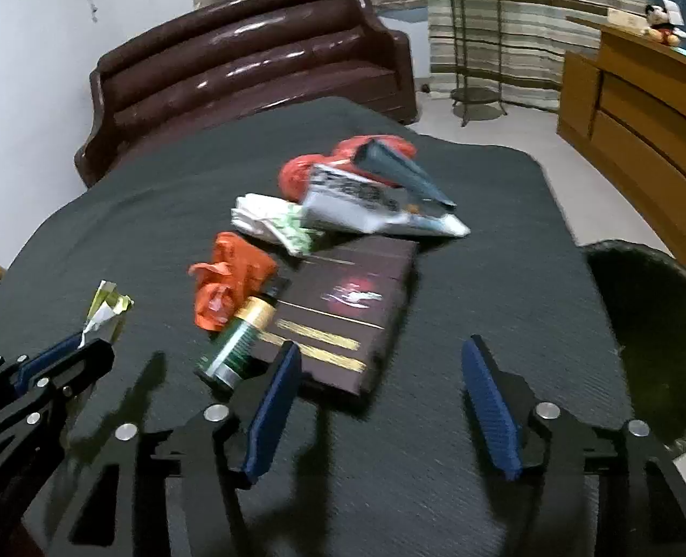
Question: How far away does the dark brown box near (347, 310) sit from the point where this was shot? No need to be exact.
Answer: It's 0.15 m away.

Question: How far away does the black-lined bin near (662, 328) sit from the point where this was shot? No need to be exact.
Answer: It's 0.25 m away.

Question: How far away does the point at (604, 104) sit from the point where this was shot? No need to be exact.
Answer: It's 0.90 m away.

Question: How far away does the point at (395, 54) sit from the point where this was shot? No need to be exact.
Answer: It's 1.37 m away.

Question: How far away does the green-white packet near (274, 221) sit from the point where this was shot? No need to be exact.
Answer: It's 0.20 m away.

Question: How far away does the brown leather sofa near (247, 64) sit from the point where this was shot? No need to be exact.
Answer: It's 1.62 m away.

